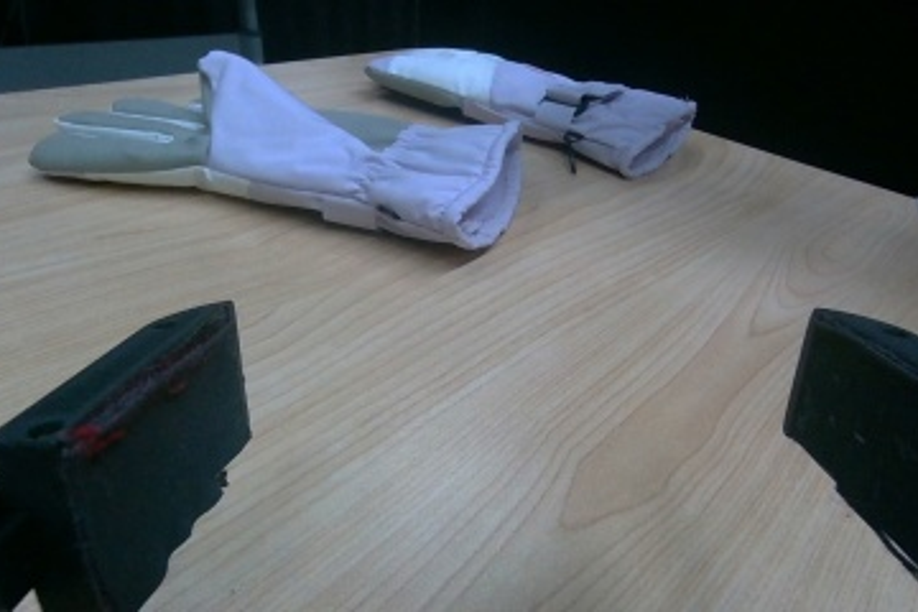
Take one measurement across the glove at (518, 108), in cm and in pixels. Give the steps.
Actual size ≈ 24.1 cm
Edges: (367, 73), (678, 146)
Size in the image = √((678 − 367)² + (146 − 73)²) = 319 px
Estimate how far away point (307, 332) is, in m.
0.202
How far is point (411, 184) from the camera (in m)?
0.243
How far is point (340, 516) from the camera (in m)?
0.143
